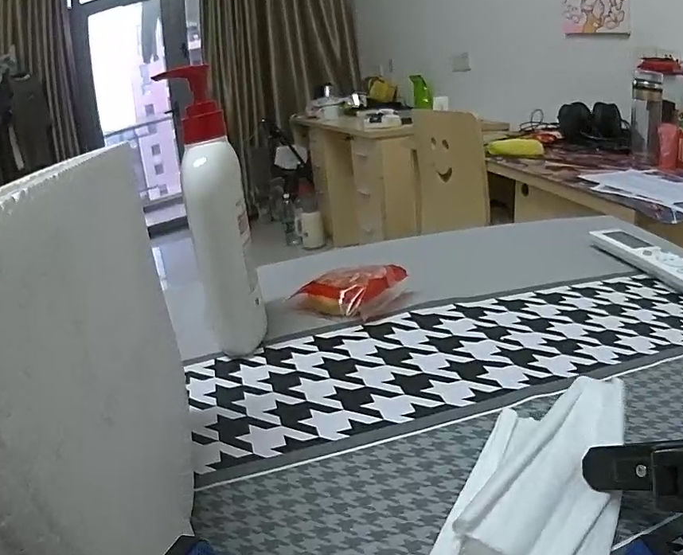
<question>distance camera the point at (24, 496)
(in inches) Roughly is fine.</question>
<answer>Approximately 3in</answer>
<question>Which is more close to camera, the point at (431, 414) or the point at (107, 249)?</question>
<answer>The point at (107, 249)</answer>
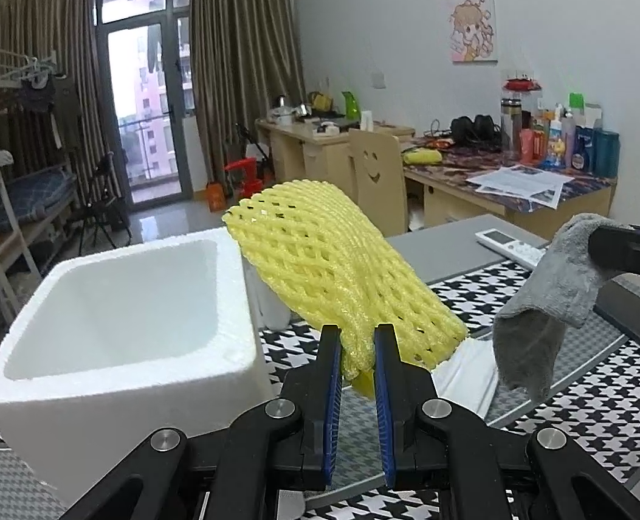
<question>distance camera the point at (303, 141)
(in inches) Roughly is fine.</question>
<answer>Approximately 84in</answer>
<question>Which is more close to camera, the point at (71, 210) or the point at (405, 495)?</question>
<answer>The point at (405, 495)</answer>
